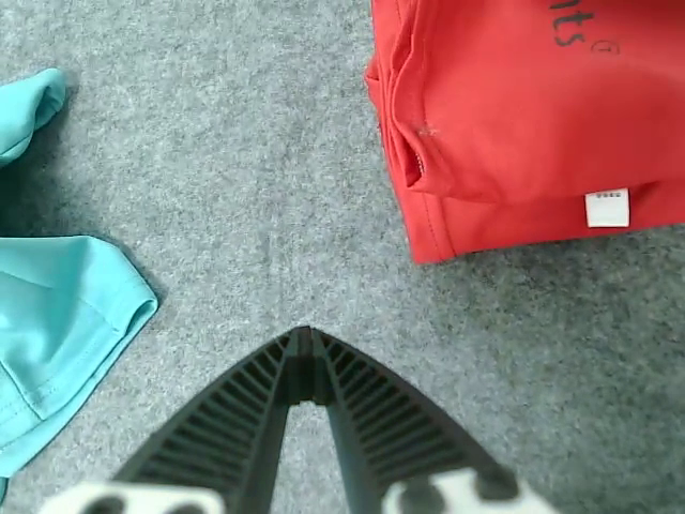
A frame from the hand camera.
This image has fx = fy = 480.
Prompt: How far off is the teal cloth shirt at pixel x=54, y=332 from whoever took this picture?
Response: ~26.0 cm.

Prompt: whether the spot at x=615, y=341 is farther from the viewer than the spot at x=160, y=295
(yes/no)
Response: No.

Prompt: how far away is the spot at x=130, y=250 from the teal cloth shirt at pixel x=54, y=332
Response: ~5.8 cm.

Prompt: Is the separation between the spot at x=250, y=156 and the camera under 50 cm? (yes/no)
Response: Yes.

